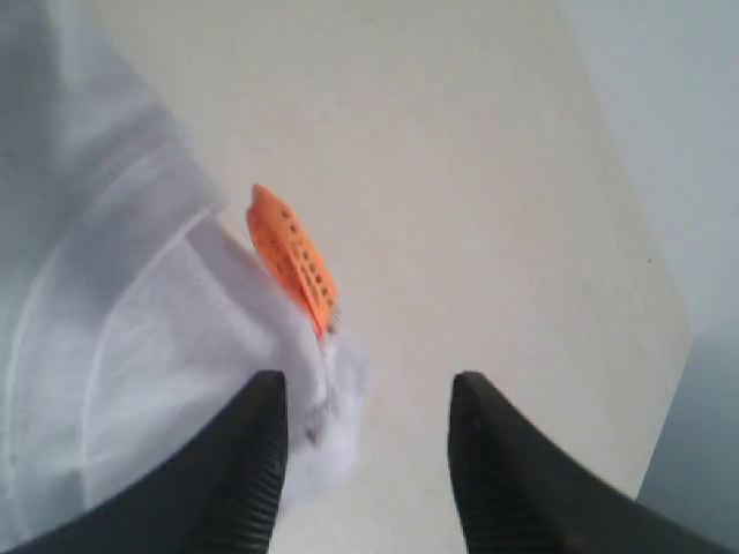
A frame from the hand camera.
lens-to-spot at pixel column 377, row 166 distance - 0.268 m
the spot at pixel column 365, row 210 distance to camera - 0.263 m
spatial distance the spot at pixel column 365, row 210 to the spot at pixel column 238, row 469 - 0.190 m
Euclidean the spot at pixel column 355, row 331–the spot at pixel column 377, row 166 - 0.078 m
